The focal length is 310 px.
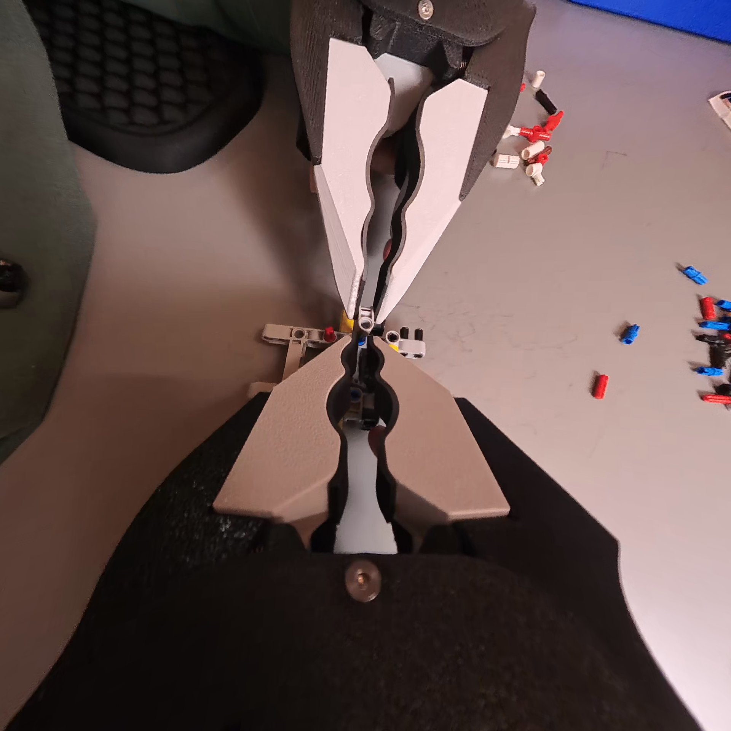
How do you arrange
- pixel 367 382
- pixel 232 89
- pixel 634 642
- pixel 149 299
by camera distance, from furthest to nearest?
pixel 232 89 → pixel 149 299 → pixel 367 382 → pixel 634 642

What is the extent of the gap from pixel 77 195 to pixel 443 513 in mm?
250

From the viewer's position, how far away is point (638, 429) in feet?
0.591

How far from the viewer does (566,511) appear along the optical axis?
64mm

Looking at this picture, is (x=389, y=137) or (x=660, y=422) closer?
(x=389, y=137)

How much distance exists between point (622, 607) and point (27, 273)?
24.7cm

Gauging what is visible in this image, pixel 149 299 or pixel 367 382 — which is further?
pixel 149 299

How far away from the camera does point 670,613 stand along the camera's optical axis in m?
0.153

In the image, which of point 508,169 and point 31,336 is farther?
point 508,169

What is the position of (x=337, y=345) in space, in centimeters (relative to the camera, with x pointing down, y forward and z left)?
(-0.8, 12.1, 1.1)

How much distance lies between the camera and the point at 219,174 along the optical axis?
203 millimetres

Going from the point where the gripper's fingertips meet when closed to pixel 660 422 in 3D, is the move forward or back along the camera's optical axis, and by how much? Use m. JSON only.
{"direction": "forward", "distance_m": 0.030}

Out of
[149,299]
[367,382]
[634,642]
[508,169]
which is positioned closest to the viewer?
[634,642]

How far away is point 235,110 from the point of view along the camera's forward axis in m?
0.205

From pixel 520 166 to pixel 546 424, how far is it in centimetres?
19.3

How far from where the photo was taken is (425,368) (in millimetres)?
178

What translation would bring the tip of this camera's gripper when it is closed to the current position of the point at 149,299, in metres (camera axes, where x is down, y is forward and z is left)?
(-0.023, 0.021, 0.123)

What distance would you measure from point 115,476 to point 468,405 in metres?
0.166

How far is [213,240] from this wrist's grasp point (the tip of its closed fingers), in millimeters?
118

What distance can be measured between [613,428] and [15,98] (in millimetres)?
358

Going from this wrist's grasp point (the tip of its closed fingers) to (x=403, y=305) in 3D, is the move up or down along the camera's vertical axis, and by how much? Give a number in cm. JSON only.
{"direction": "up", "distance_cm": 2.2}

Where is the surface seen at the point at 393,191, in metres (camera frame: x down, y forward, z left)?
(-0.121, 0.213, -0.019)

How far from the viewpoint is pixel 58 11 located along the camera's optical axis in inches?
8.13

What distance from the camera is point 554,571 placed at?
54 millimetres

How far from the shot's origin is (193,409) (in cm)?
16.0

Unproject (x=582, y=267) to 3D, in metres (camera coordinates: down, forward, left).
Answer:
(-0.067, 0.211, -0.149)
